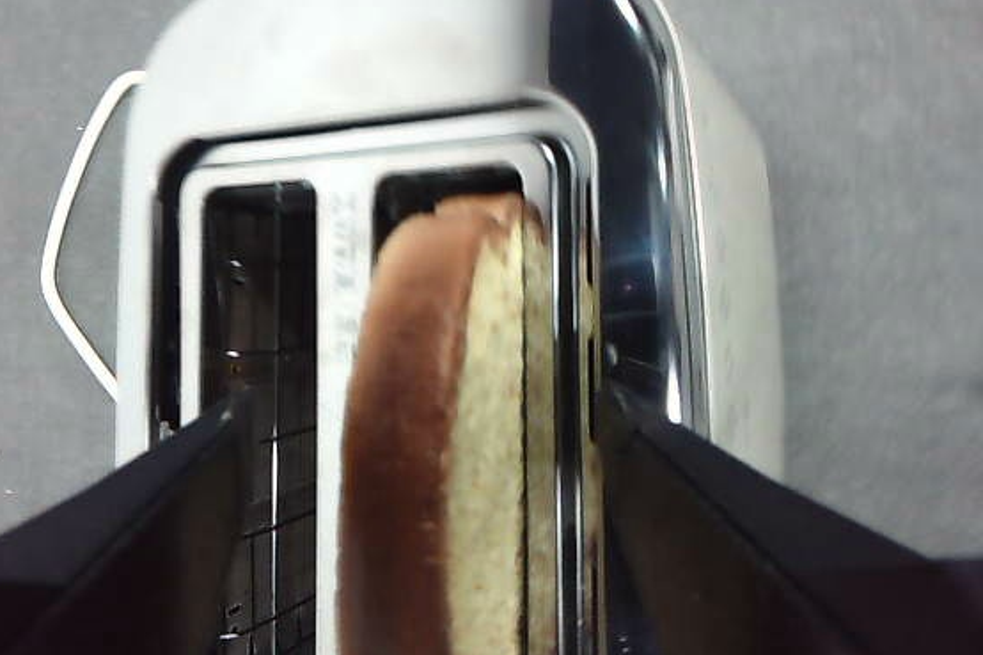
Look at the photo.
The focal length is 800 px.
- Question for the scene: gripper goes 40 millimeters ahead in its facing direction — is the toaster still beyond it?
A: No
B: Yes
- B
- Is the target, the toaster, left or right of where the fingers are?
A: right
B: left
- B
